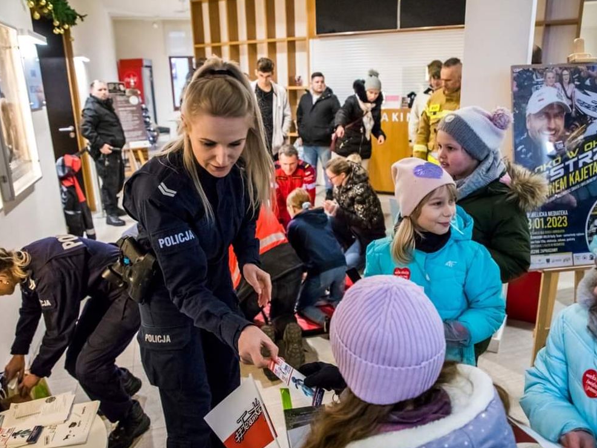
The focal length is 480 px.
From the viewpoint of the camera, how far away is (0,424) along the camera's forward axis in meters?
1.86

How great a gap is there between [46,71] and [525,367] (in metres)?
5.87

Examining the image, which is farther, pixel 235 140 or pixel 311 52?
pixel 311 52

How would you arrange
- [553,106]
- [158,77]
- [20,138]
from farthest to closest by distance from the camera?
[158,77] > [20,138] > [553,106]

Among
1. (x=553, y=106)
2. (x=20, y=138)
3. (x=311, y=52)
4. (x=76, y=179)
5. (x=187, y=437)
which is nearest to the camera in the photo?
(x=187, y=437)

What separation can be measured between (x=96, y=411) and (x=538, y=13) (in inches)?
242

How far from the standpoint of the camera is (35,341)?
3110mm

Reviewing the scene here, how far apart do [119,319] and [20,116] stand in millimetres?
1842

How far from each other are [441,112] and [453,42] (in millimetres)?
2971

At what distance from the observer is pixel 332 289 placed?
3.22m

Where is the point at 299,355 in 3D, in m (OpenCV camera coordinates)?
(0.01, 0.75, 2.76)

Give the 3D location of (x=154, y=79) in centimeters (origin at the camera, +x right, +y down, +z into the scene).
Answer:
(-363, -366, 1212)

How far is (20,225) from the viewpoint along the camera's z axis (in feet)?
9.54

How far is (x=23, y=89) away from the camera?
3215 mm

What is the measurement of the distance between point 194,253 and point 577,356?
3.39 feet

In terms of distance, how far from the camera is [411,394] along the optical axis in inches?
32.4

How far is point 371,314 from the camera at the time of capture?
81cm

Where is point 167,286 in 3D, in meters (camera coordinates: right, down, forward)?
(-0.37, 0.17, 1.35)

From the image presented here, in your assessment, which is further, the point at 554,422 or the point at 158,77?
the point at 158,77

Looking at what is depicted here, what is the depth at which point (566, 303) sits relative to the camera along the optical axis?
3451mm

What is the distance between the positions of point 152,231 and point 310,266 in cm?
175

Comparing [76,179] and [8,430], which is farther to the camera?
[76,179]

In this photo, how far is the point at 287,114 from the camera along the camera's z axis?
525 centimetres
